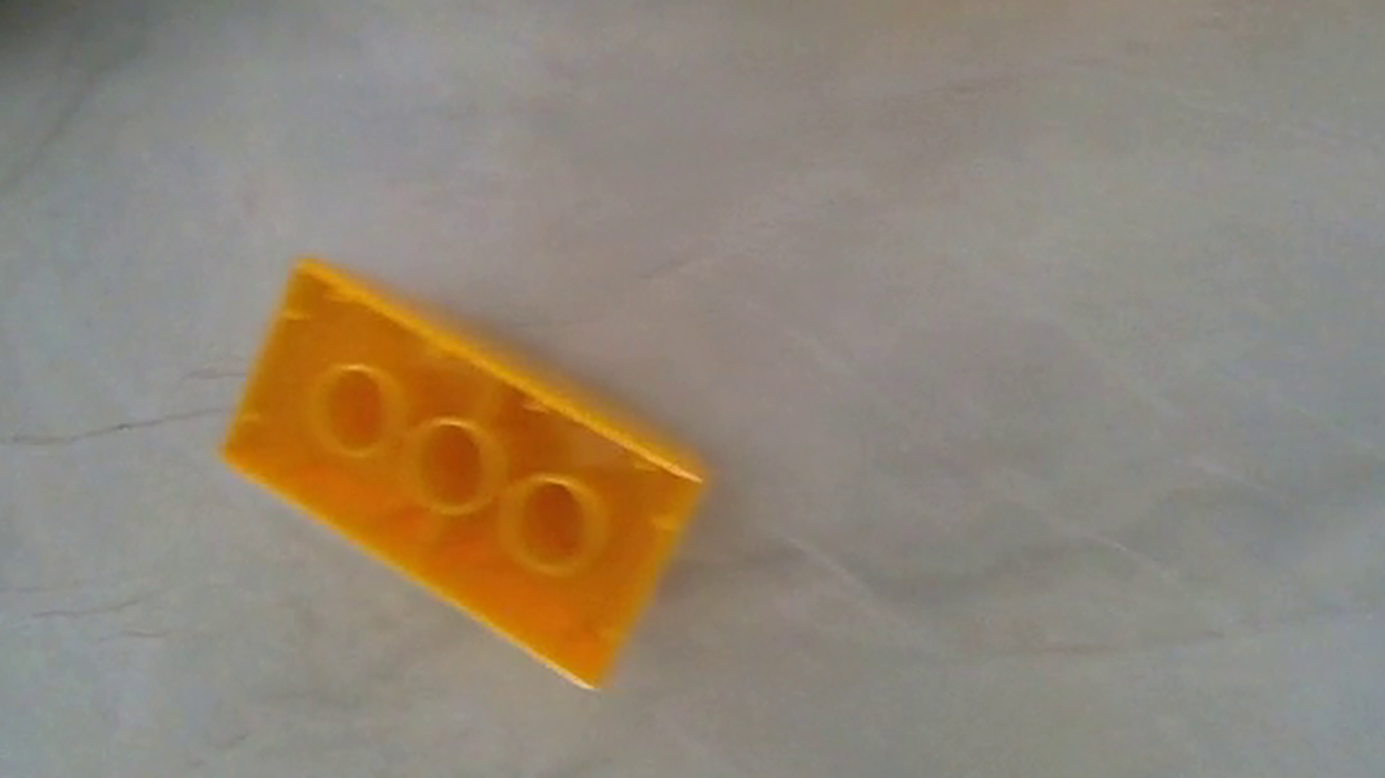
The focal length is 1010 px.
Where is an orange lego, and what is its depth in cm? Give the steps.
Pixel: (528, 502)
Opposite edges: (396, 565), (513, 361)
Size in pixels = sqrt((513 - 396)^2 + (565 - 361)^2) = 235 px
Real size: about 3.2 cm
Depth = focal length * real size / size in pixels = 1010 * 3.2 / 235 = 13.8 cm
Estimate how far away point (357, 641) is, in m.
0.164
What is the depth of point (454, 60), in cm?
15.1
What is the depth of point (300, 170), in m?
0.160
